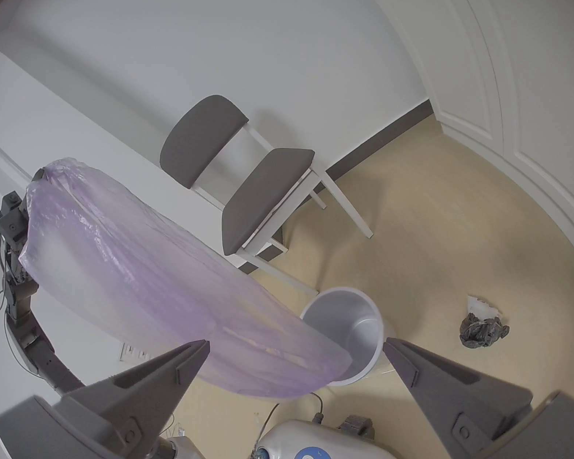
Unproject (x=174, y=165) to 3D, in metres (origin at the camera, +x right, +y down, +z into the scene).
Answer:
(-0.458, -0.270, 0.699)

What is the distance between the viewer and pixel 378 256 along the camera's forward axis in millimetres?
655

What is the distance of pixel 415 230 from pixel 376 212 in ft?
0.660

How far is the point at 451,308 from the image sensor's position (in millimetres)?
387

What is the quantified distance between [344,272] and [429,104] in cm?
103.4

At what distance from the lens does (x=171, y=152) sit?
0.678 m

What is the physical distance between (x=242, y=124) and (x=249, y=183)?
0.257m

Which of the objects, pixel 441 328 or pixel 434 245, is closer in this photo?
pixel 441 328

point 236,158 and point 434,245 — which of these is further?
point 236,158

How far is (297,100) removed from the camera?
0.816m

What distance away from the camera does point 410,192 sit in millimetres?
695

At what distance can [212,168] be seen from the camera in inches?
39.75

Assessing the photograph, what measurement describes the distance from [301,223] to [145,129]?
0.978 m

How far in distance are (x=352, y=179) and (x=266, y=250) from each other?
630mm

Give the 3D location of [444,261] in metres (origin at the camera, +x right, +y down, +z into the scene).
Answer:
(0.488, 0.089, 0.469)

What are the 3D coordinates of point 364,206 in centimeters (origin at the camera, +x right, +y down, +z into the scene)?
(35.7, -11.3, 84.2)

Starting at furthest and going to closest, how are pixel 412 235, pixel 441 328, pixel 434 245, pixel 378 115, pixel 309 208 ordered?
pixel 309 208
pixel 378 115
pixel 412 235
pixel 434 245
pixel 441 328

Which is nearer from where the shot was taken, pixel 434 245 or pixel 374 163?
pixel 434 245

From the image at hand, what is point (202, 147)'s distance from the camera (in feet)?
2.326

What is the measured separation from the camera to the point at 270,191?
1.762ft

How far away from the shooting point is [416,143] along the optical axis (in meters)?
0.799

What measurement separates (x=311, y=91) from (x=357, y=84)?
229 millimetres

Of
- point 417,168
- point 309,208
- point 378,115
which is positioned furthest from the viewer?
point 309,208
